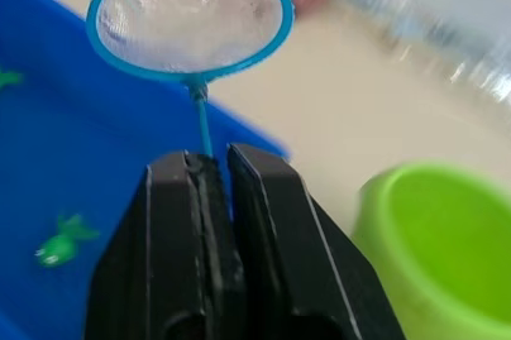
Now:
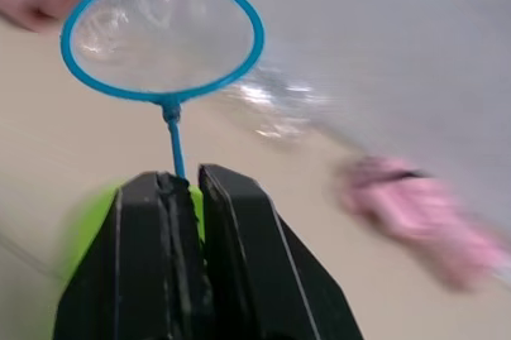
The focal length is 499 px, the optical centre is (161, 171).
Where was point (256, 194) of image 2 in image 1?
on the gripper
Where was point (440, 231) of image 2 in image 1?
out of view
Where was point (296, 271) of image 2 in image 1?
on the gripper
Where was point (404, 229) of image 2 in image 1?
out of view
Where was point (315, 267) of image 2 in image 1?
on the gripper
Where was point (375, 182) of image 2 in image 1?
out of view
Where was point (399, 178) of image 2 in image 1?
out of view
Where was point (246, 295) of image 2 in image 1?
on the gripper
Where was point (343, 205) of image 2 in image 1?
out of view
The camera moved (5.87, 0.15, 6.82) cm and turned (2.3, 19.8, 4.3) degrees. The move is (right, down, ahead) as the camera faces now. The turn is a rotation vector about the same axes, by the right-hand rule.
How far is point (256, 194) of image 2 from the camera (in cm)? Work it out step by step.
Same point in image 1: it moves with the camera, so can't triangulate
Estimated depth ≈ 7.5 cm
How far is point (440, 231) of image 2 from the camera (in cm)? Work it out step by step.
Same point in image 1: out of view, so can't triangulate
Estimated depth ≈ 50.3 cm
